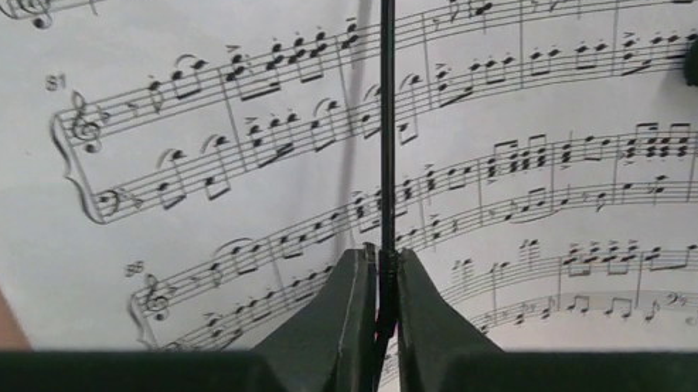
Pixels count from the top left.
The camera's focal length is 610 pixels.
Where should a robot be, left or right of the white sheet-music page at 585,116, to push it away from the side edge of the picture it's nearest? right
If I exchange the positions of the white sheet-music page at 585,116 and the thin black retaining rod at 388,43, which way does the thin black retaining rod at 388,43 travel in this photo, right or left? right
